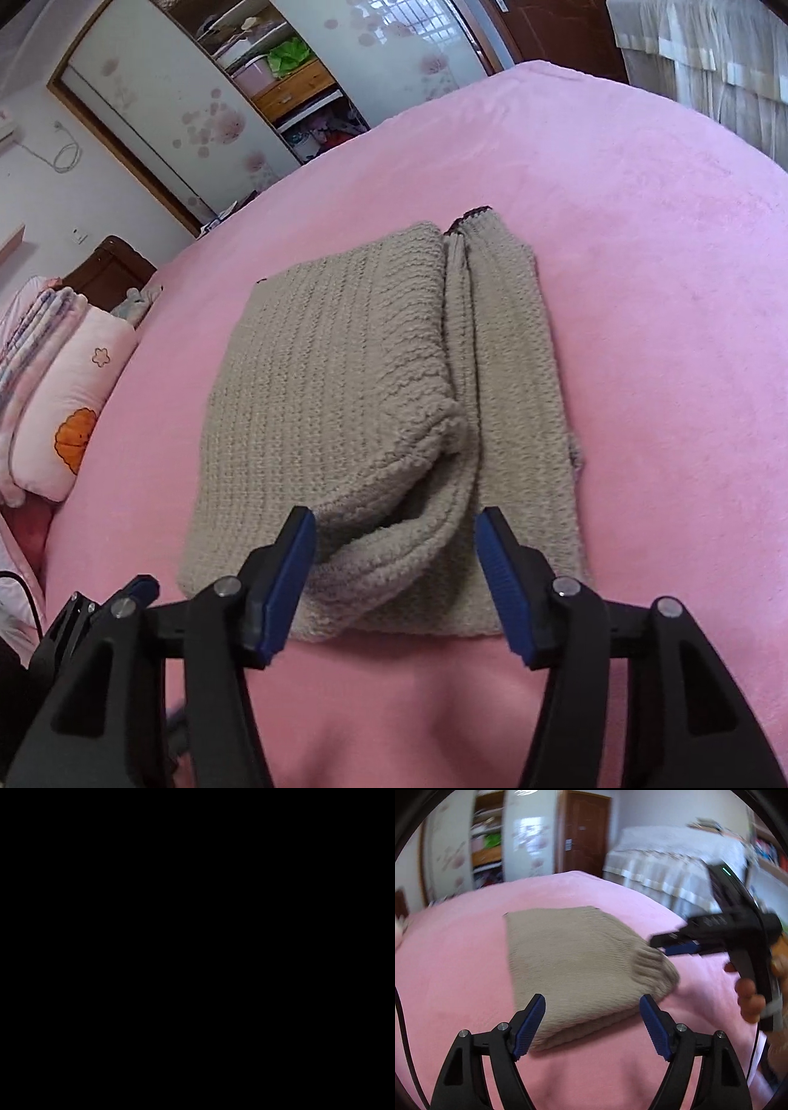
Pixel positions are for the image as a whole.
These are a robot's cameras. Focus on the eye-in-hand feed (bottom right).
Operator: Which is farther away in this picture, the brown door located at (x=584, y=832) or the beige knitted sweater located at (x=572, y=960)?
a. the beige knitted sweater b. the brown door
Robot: b. the brown door
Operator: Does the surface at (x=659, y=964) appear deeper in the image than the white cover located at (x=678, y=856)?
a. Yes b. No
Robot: b. No
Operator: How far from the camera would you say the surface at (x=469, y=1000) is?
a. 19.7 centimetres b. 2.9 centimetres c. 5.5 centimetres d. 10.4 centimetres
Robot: a. 19.7 centimetres
